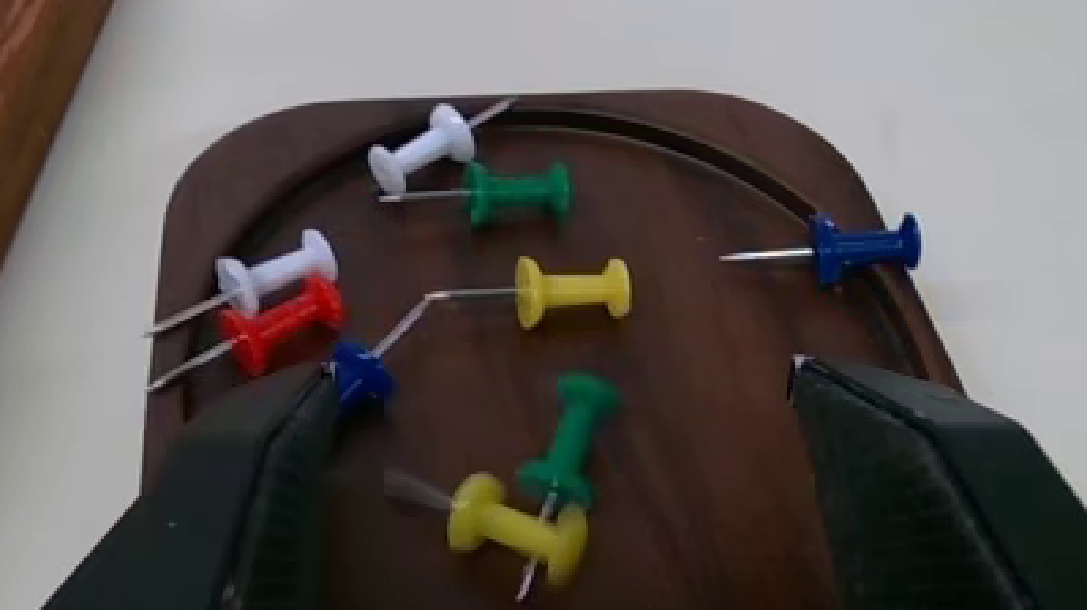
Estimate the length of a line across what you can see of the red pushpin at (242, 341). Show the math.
Physical size: about 2.4 cm
Opposite edges: (150, 381), (338, 302)
Size in pixels = sqrt((338 - 150)^2 + (381 - 302)^2) = 204 px
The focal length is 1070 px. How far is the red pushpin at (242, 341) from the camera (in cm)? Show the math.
Depth = focal length * physical size / size in pixels = 1070 * 2.4 / 204 = 12.6 cm
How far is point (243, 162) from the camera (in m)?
0.148
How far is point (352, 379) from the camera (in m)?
0.126
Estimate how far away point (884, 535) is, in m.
0.085
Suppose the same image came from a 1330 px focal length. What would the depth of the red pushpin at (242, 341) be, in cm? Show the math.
Depth = focal length * physical size / size in pixels = 1330 * 2.4 / 204 = 15.6 cm
